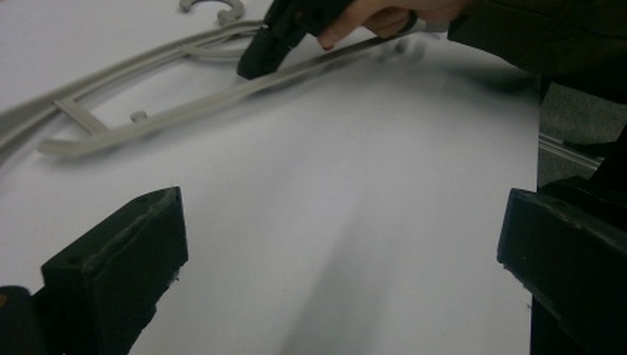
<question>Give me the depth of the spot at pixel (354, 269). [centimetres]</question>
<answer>19.2 cm</answer>
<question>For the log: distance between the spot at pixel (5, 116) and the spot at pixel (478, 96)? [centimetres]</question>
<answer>38.8 cm</answer>
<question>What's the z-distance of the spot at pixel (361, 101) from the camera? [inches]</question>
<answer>11.1 in</answer>
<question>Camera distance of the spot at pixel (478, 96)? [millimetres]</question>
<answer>306 mm</answer>
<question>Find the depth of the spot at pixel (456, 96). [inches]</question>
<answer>11.9 in</answer>
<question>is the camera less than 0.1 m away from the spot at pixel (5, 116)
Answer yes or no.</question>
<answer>No</answer>
